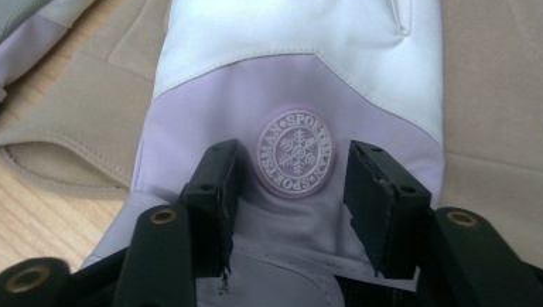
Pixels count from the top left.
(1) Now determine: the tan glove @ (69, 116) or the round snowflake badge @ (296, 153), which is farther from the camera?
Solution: tan glove
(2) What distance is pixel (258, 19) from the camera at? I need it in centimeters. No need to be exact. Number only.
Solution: 10
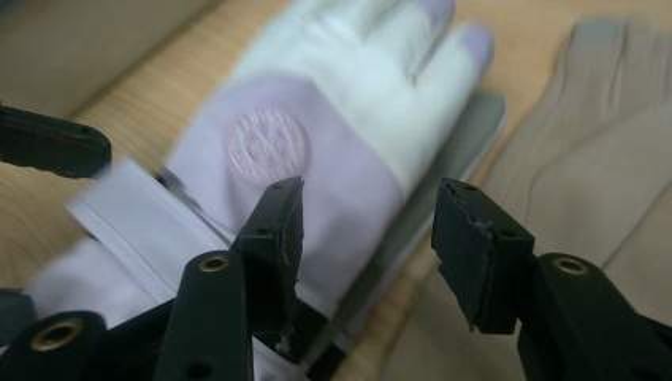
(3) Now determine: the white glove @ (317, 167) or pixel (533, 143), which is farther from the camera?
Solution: pixel (533, 143)
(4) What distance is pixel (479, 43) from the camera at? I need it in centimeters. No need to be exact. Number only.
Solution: 15
